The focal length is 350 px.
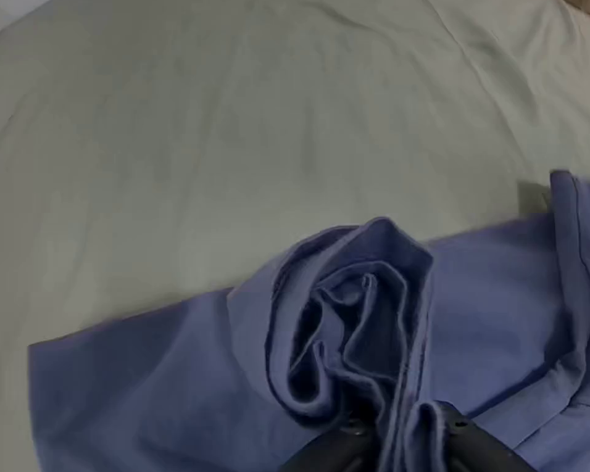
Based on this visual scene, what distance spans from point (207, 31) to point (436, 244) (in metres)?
0.319

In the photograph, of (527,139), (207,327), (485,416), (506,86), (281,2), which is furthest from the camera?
(281,2)

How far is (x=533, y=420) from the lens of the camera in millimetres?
109

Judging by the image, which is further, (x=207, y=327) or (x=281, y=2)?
(x=281, y=2)

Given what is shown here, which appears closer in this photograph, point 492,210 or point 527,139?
point 492,210

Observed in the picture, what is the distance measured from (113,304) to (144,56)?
25.9 cm

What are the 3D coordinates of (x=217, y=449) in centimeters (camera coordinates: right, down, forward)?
(-3.8, 8.5, 12.8)

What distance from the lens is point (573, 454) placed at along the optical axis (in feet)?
0.322

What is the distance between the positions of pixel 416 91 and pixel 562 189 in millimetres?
136

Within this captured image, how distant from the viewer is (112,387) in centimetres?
14.4

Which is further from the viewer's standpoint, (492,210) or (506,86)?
(506,86)

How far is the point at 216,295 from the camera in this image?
16.4 cm

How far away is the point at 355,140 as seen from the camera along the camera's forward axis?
0.716 feet

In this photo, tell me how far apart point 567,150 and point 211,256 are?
25.6 centimetres

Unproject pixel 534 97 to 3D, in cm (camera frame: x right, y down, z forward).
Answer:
(19.6, -12.6, 23.7)

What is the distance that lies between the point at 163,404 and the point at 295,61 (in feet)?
0.859

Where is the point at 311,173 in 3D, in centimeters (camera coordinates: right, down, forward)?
(0.9, -3.7, 20.6)

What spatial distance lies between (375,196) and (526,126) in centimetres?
14.4

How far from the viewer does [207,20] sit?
0.346 metres

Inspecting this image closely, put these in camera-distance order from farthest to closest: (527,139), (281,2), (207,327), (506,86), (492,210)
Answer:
(281,2)
(506,86)
(527,139)
(492,210)
(207,327)

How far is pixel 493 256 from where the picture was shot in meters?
0.154

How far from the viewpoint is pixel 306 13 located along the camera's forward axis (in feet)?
1.097

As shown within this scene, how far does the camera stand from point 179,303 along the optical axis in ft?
0.539
